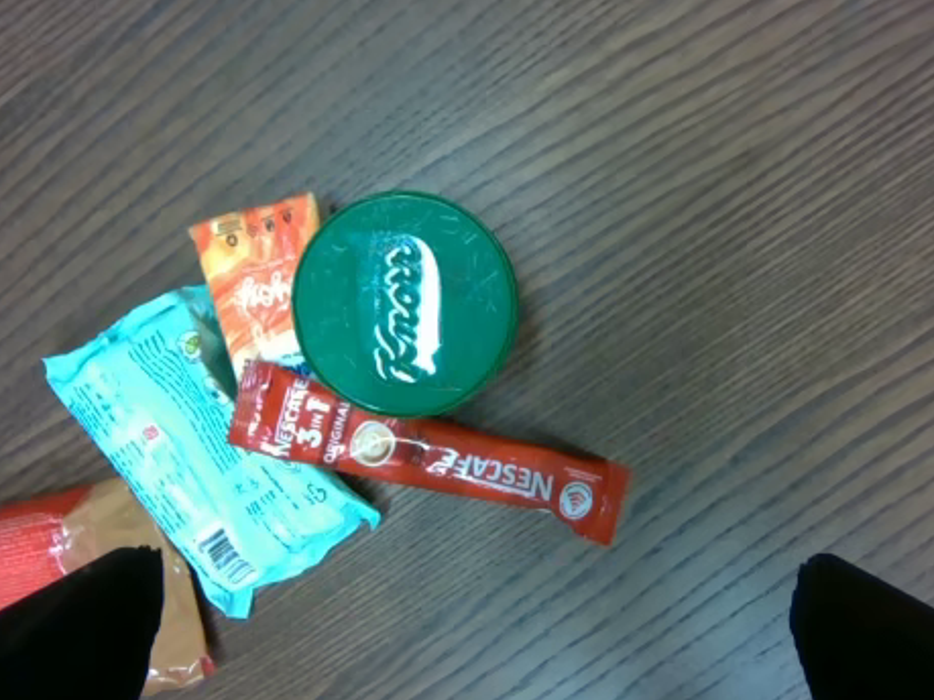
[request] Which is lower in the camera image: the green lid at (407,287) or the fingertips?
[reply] The fingertips.
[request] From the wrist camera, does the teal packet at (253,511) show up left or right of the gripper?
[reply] left
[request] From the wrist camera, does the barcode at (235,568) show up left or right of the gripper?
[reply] left
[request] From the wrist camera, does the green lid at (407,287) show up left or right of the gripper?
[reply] left
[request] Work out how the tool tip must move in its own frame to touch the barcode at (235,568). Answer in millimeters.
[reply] 100 left, then 122 down, then 131 forward
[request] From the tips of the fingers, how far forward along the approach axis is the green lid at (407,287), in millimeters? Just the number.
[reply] 108
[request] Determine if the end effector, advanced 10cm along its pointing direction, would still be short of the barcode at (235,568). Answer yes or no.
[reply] Yes.
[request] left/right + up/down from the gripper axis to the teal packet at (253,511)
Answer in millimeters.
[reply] 91 left, then 98 down
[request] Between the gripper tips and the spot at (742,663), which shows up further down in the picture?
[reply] The spot at (742,663).
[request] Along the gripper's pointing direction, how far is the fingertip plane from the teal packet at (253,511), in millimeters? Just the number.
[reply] 137
